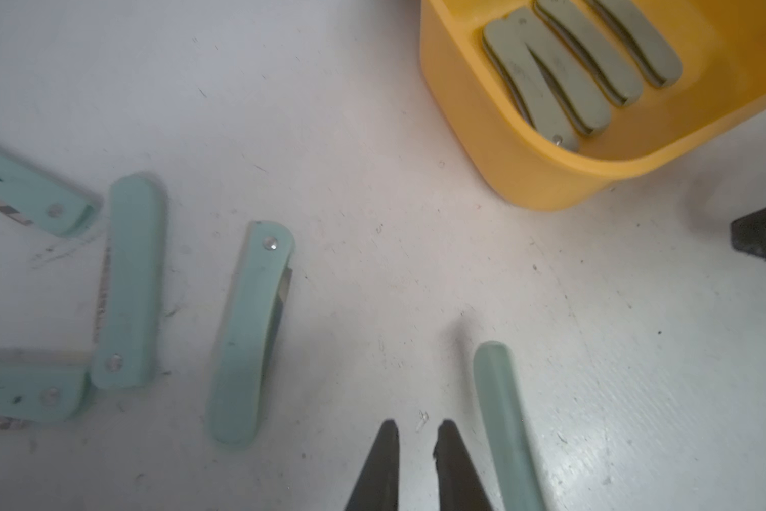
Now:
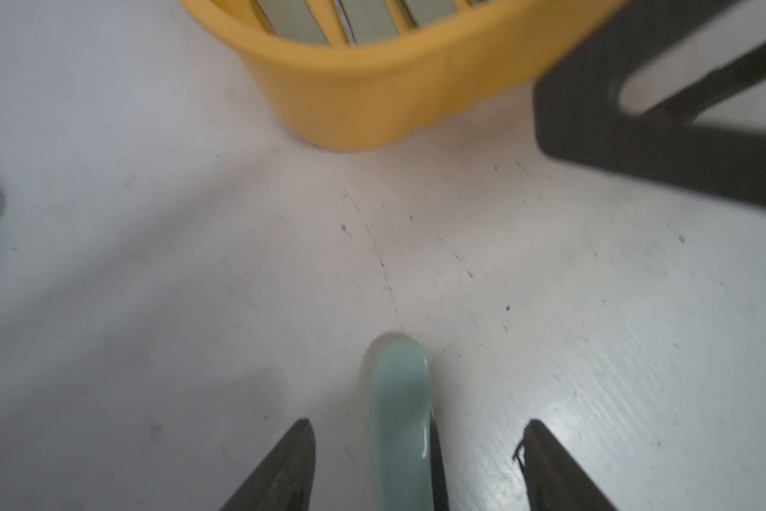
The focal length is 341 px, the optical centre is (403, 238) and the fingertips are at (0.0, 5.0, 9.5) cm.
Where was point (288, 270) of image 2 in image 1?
[499, 299]
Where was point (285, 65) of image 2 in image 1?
[553, 161]
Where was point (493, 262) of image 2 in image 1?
[645, 297]
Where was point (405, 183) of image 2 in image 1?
[574, 234]
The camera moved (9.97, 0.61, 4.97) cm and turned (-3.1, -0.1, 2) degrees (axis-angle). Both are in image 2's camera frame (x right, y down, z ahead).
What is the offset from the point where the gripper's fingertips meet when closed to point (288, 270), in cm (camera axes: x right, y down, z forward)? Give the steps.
In image 1: (499, 299)
Lens distortion: small
Corrected for the turn = (499, 299) rotated by (3.1, 0.1, -2) degrees = (501, 277)
Disparity in x = 501 − 288 = 213 px
Pixels from centre = 501 − 403 = 98 px
Depth = (focal length × move right − pixels from centre × move ahead) ÷ disparity = (341 × 9.97 − 98 × 4.97) ÷ 213 = (3399.77 − 487.06) ÷ 213 = 2912.71 ÷ 213 = 13.7 cm
Right of the camera = (x − centre x) × depth ÷ focal length = (288 − 403) × 13.7 ÷ 341 = -4.6 cm
Down from the camera = (y − centre y) × depth ÷ focal length = (270 − 238) × 13.7 ÷ 341 = 1.3 cm
Offset = (right, down, depth) − fingertips = (-4.6, 1.3, 13.7) − (0.0, 5.0, 9.5) = (-4.6, -3.7, 4.2) cm
Would closing now pinch that exact spot? no
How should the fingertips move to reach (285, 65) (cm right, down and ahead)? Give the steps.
In image 1: (553, 161)
Lens distortion: small
Corrected for the turn = (553, 161) rotated by (3.1, 0.1, -2) degrees = (553, 136)
Disparity in x = 553 − 285 = 268 px
Pixels from centre = 553 − 403 = 150 px
Depth = (focal length × move right − pixels from centre × move ahead) ÷ disparity = (341 × 9.97 − 150 × 4.97) ÷ 268 = (3399.77 − 745.5) ÷ 268 = 2654.27 ÷ 268 = 9.9 cm
Right of the camera ≈ -3.4 cm
Down from the camera ≈ -4.7 cm
Offset = (right, down, depth) − fingertips = (-3.4, -4.7, 9.9) − (0.0, 5.0, 9.5) = (-3.4, -9.7, 0.4) cm
Would closing now pinch that exact spot? no
